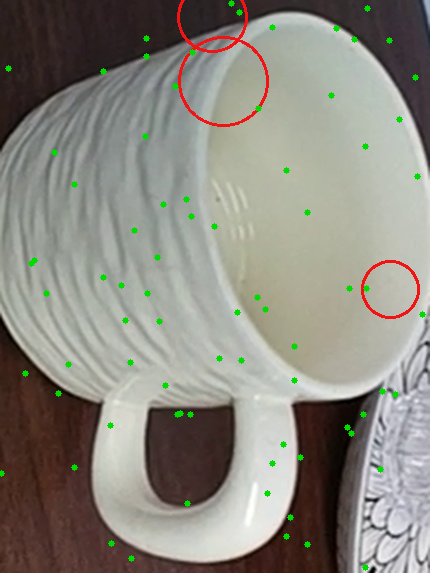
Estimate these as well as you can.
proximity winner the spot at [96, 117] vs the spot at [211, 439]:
the spot at [96, 117]
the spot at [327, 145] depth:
0.182m
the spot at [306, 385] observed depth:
0.136m
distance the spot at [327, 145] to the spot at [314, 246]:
0.030m
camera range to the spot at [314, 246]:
0.193m
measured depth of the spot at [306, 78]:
0.168m
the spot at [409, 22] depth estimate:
0.367m
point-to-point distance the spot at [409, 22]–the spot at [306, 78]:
0.243m
